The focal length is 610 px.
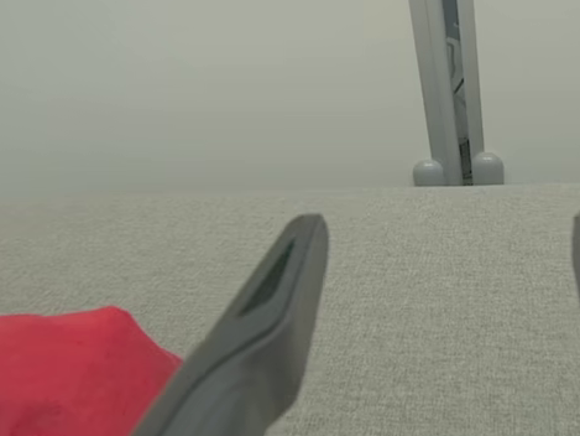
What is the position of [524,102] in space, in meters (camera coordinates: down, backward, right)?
(-0.133, -0.656, 0.265)

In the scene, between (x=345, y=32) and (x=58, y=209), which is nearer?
(x=58, y=209)

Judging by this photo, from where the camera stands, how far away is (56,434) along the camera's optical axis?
0.824 feet

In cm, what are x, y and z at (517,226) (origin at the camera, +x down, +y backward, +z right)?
(0.6, -36.9, 14.2)

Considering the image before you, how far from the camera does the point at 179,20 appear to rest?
744mm

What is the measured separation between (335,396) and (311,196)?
22.1 centimetres

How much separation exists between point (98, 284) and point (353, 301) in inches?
6.58

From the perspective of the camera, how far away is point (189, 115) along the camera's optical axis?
80.7 centimetres

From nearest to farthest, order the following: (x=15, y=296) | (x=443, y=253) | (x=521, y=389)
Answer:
1. (x=521, y=389)
2. (x=443, y=253)
3. (x=15, y=296)

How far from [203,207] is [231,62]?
0.311m

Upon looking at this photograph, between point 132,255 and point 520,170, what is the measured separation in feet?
1.521

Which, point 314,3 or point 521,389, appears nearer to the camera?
point 521,389

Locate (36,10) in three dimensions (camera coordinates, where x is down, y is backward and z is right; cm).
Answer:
(-25.0, -80.2, -29.6)

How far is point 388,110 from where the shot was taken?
2.338 feet

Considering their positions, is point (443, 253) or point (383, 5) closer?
point (443, 253)

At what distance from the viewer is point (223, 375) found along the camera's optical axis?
0.260 feet

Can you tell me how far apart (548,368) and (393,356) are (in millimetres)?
73

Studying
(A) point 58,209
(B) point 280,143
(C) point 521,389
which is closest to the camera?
(C) point 521,389

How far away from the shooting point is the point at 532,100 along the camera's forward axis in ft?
2.135

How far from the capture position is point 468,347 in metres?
0.287

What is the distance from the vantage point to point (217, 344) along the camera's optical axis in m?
0.084

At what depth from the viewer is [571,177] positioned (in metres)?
0.679

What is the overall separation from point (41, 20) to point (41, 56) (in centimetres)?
4.7
